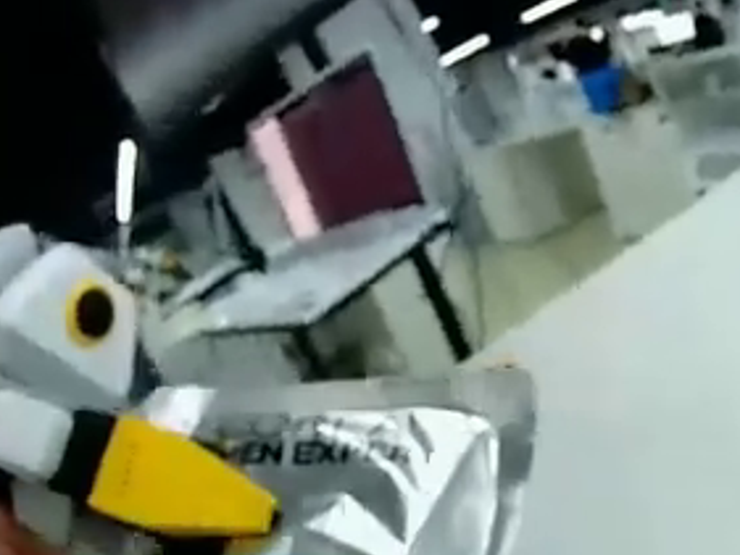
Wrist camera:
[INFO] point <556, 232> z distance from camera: 364.7 cm
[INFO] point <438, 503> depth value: 11.4 cm
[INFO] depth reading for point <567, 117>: 299.4 cm
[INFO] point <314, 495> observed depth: 12.2 cm
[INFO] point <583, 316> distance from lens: 57.1 cm
